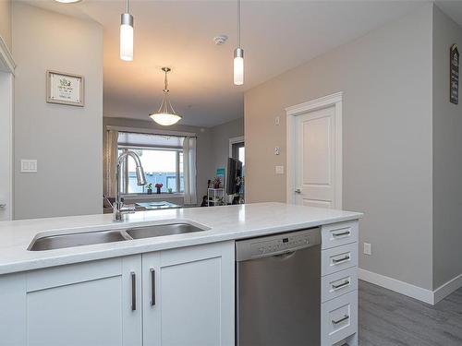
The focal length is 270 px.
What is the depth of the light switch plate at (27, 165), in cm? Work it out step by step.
Opposite edges: (20, 165), (37, 165)
Real span ≈ 14.4 cm
Span in pixels = 37 − 20 = 17 px
Distance = focal length × real span / span in pixels = 270 × 14.4 / 17 = 228.7 cm
